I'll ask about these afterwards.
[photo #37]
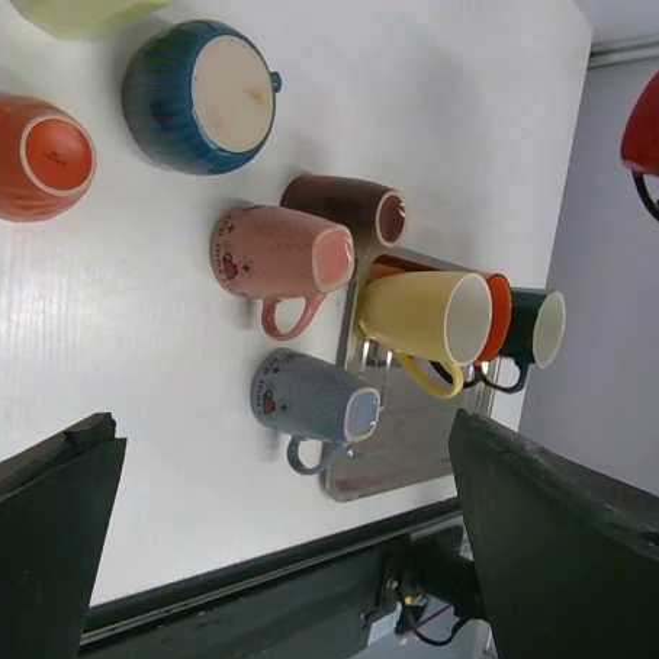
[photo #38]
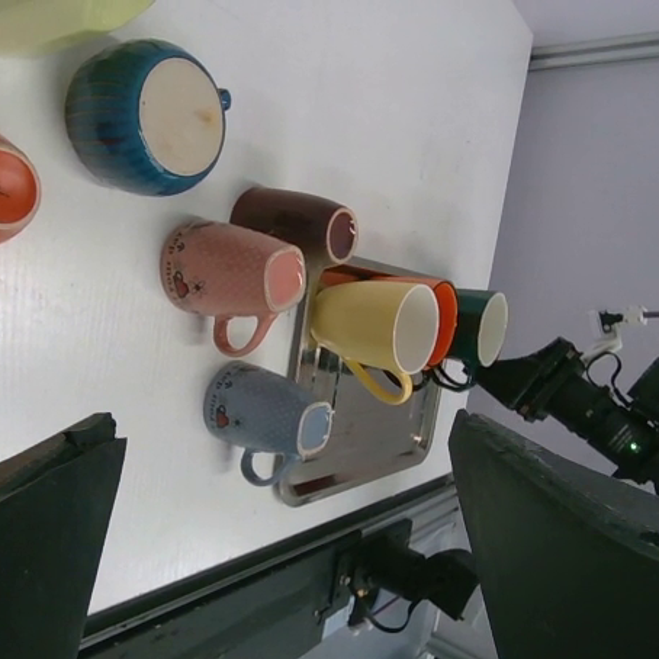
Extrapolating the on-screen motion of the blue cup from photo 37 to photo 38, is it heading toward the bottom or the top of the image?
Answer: The top
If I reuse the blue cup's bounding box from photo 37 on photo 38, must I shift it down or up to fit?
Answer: Up
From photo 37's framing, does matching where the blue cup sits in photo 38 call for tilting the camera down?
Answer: Yes
